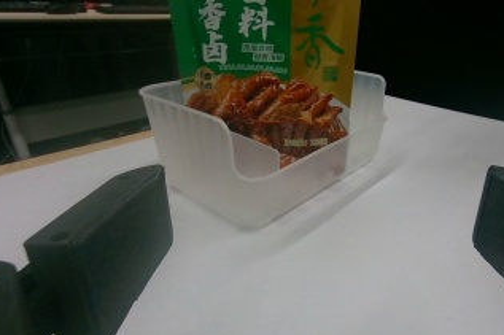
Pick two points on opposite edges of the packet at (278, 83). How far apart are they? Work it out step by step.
Real span ≈ 15.3 cm
Opposite edges: (182, 83), (352, 83)
Span in the image = 352 − 182 = 170 px
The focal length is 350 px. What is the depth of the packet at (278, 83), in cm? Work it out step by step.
Distance = focal length × real span ÷ span in the image = 350 × 15.3 ÷ 170 = 31.5 cm
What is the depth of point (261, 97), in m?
0.302
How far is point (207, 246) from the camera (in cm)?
25.9
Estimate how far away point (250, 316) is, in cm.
20.4
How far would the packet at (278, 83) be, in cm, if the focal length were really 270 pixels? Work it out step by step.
Distance = focal length × real span ÷ span in the image = 270 × 15.3 ÷ 170 = 24.3 cm
